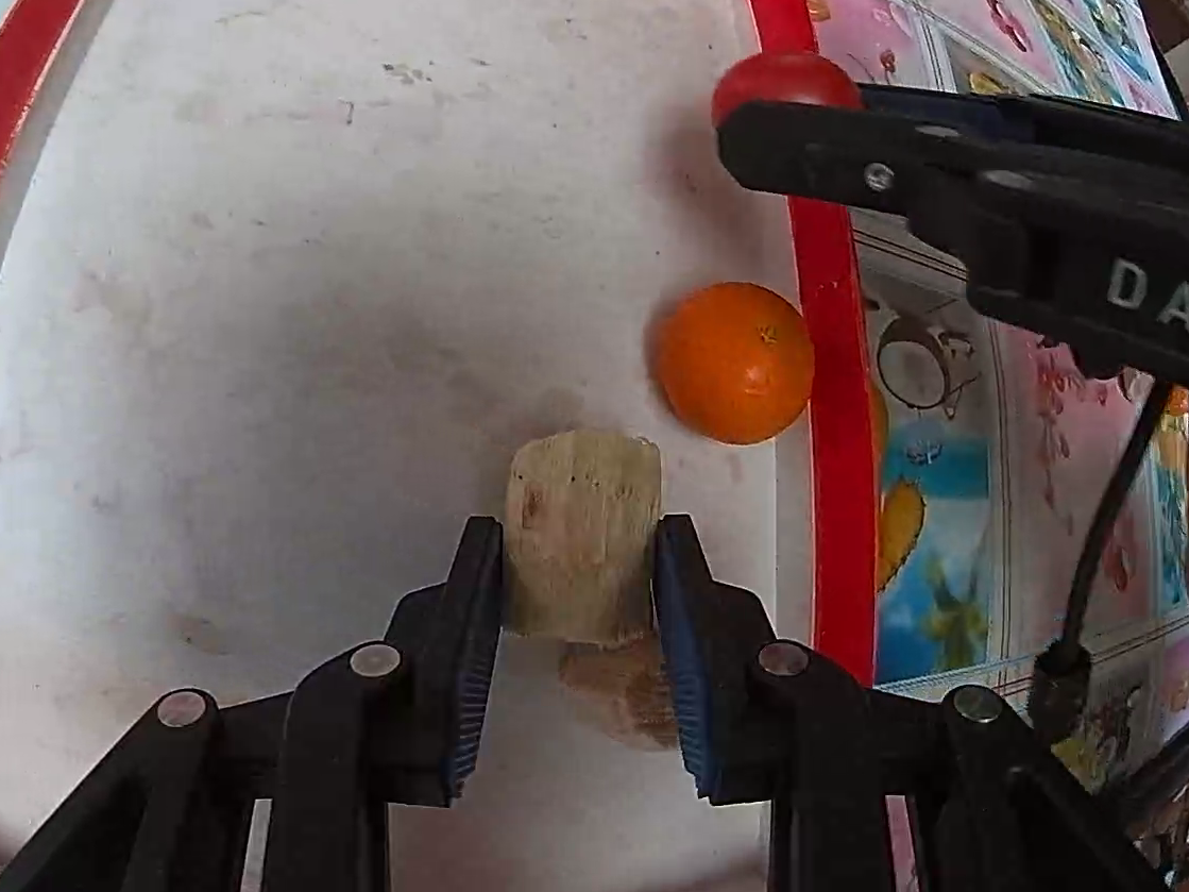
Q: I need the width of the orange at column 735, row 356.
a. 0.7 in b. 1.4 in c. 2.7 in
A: b
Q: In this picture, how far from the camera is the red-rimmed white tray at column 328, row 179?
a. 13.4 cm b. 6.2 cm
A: a
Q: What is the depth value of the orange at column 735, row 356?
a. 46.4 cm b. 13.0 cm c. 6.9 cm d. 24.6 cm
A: b
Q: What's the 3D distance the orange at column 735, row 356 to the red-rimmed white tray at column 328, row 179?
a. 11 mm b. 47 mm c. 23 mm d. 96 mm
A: d
